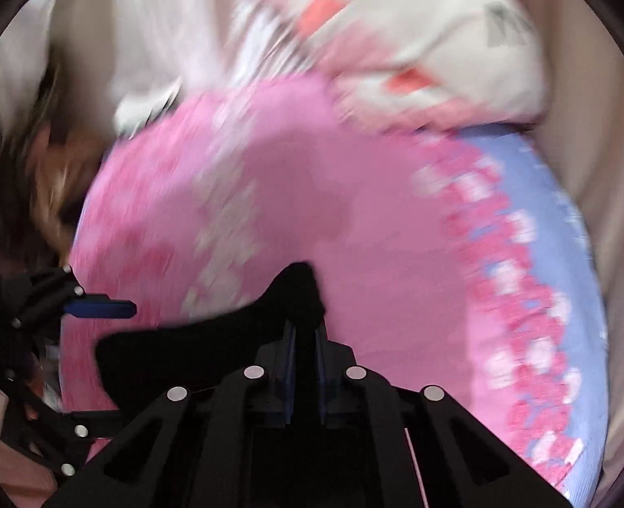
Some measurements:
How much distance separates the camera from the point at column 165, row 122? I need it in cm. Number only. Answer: 36.6
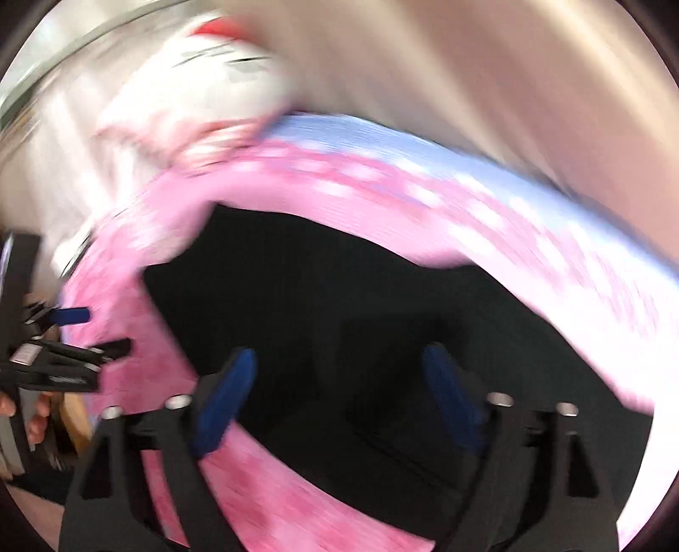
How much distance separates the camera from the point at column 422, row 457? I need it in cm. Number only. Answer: 16.3
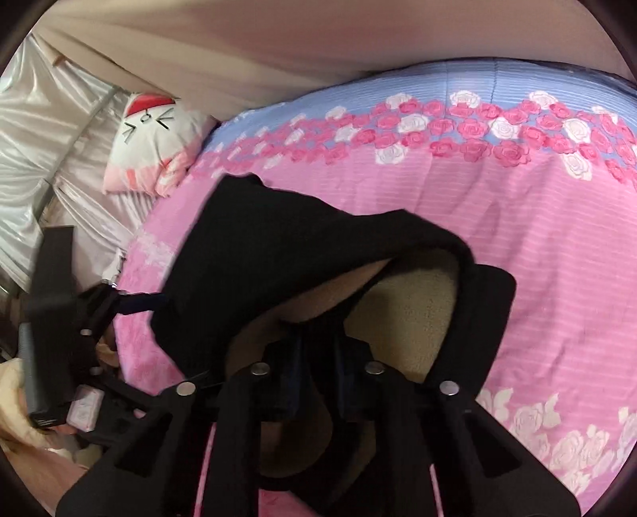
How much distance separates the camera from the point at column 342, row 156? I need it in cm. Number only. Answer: 27.2
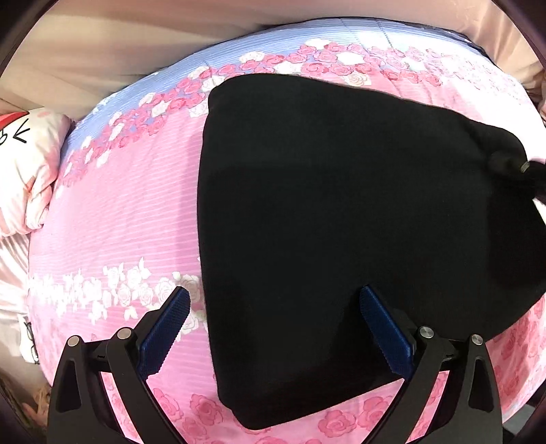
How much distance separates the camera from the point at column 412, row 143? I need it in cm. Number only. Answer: 12.7
